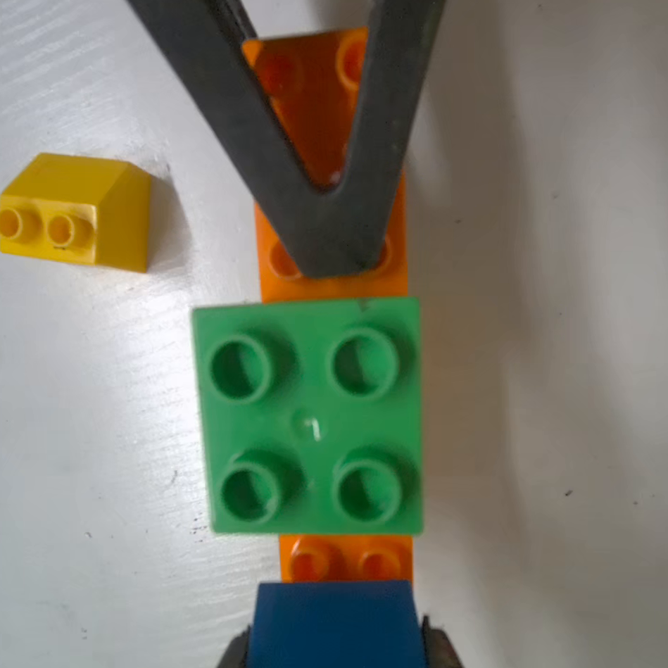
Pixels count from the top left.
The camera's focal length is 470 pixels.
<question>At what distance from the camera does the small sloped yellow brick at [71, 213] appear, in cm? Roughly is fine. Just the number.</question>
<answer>13</answer>
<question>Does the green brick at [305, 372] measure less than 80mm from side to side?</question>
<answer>yes</answer>
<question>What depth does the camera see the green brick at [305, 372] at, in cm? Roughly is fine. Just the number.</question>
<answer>8</answer>
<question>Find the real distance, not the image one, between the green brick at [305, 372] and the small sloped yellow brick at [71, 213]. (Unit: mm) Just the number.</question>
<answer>98</answer>
